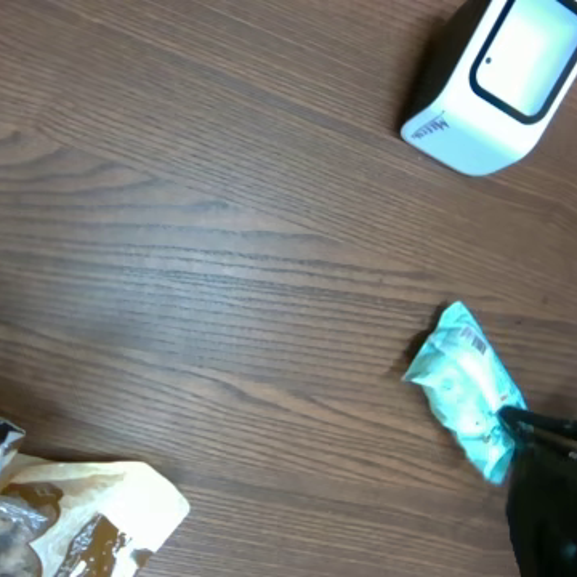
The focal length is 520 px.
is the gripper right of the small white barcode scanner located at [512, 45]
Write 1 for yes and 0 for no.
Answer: 0
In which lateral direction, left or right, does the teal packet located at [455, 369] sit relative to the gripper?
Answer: Right.
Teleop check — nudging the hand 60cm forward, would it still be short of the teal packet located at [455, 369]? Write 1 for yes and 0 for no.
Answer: 0
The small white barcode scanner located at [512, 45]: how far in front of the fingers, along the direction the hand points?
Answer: 33.2cm.
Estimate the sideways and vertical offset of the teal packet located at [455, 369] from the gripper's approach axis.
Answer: Right: 17.4cm; down: 15.8cm.
